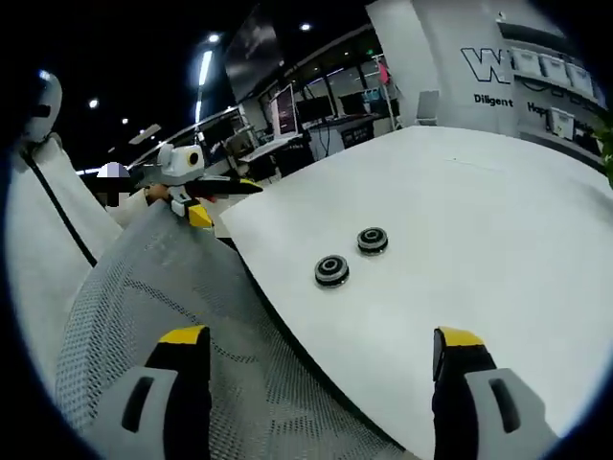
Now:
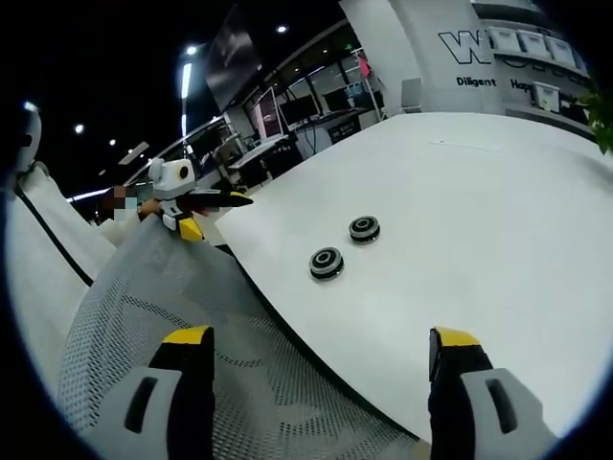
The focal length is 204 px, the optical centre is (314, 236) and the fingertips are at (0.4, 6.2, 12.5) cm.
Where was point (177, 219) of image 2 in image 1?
[186, 206]
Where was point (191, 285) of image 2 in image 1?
[194, 274]
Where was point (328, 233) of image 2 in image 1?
[336, 239]
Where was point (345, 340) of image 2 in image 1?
[346, 348]
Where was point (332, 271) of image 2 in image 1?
[338, 279]
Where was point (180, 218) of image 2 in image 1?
[189, 205]
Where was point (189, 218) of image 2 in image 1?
[198, 205]
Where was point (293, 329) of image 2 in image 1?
[295, 333]
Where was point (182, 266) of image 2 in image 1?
[187, 255]
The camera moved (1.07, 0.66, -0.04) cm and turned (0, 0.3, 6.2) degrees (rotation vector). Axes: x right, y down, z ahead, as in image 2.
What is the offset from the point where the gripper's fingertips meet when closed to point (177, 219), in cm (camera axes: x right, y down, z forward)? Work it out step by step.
In image 1: (186, 206)
Lens distortion: too large to triangulate
Depth ≈ 25.5 cm
Right of the camera ≈ -20.6 cm
Down from the camera ≈ -2.4 cm
From the fingertips = (right, down, depth) - fingertips = (-20.6, -2.4, 25.5) - (0.4, 6.2, 12.5) = (-21.0, -8.6, 13.0) cm
Between the fingers? no
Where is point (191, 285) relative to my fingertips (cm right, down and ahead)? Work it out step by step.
In image 1: (194, 274)
Lens distortion: too large to triangulate
Depth ≈ 24.2 cm
Right of the camera ≈ -17.3 cm
Down from the camera ≈ 6.9 cm
From the fingertips = (right, down, depth) - fingertips = (-17.3, 6.9, 24.2) - (0.4, 6.2, 12.5) = (-17.7, 0.7, 11.7) cm
Between the fingers? no
